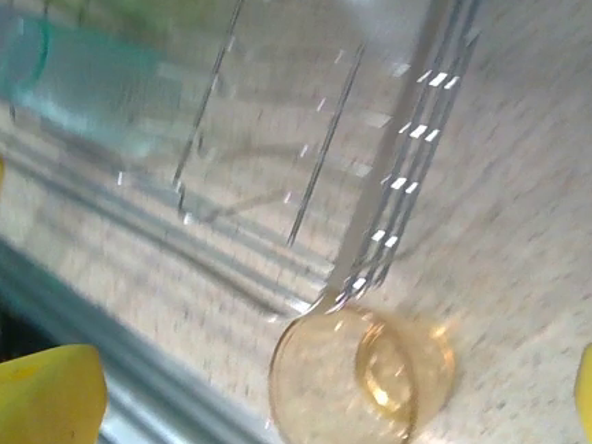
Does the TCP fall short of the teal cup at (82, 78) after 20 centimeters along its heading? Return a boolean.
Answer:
true
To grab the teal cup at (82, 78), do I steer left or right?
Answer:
left
